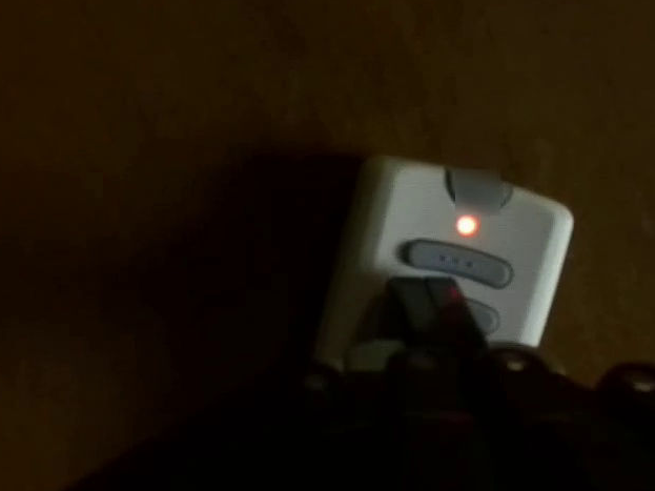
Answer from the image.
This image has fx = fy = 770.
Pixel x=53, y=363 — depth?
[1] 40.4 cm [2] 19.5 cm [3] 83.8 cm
2
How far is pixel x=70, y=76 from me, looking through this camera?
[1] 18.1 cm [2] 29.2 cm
1
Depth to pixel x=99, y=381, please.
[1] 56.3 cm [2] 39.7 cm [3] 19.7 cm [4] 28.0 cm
3
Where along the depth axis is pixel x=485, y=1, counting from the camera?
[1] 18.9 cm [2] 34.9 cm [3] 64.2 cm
1
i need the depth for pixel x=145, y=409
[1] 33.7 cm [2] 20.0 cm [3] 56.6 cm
2
